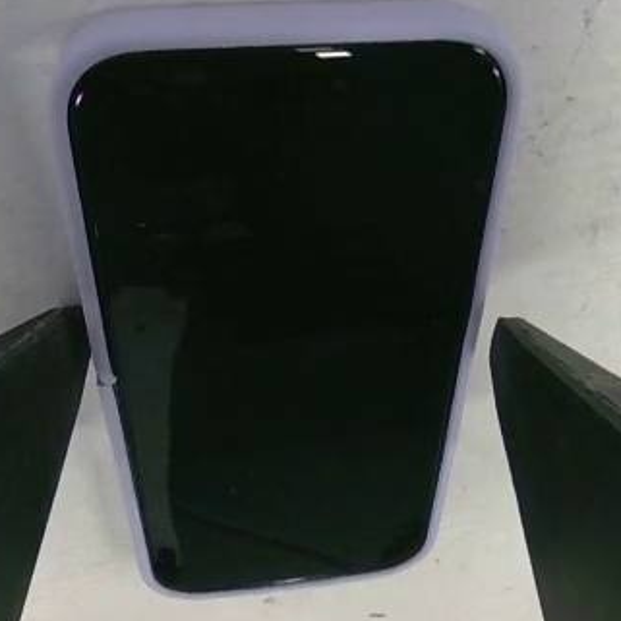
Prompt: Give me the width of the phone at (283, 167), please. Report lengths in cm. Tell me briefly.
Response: The true width of the phone at (283, 167) is 7.5 centimetres.

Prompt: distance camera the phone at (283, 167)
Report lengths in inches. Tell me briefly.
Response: From the lens, the phone at (283, 167) is about 5.0 inches away.

